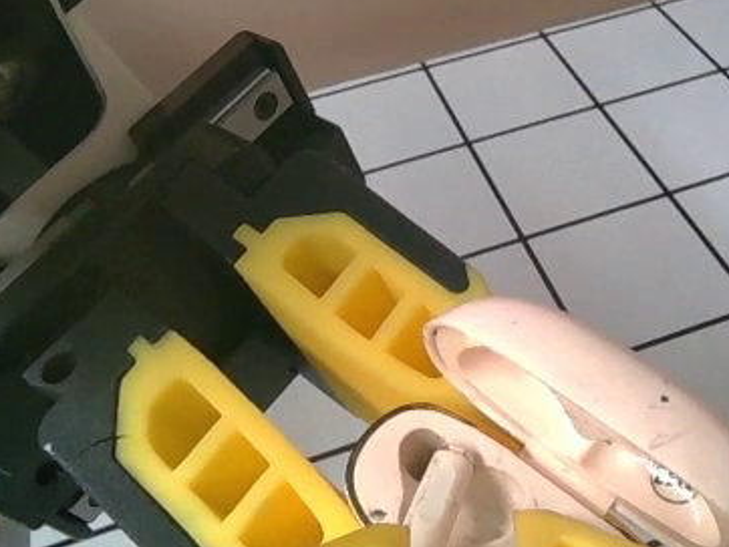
Pixel 367,69: more than 100 cm from the lens or not? No
Does pixel 79,137 sit beyond the 9 cm mark from the camera? Yes
Which one's nearer, pixel 568,121 or pixel 51,57? Pixel 51,57
How far is pixel 669,399 from me, looking through this camera, in cm? 9.4 cm
Camera distance of pixel 665,381, in cm? 9.7 cm
what depth is pixel 615,99 at
Use cm. 55.9 cm
Using depth, how far is pixel 669,399 from pixel 568,121, in cm? 48.6 cm
